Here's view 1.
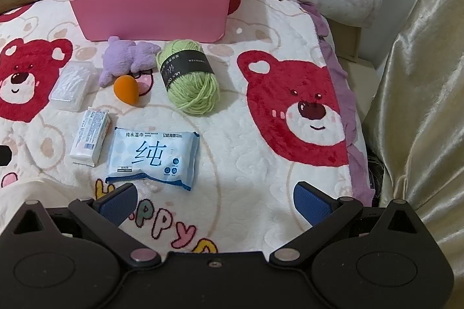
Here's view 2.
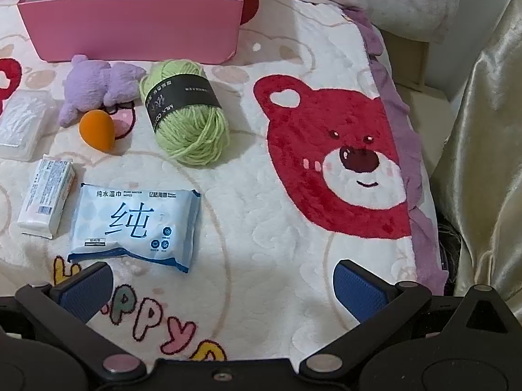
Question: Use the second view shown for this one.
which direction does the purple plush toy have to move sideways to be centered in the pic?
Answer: right

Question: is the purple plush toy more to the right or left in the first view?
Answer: left

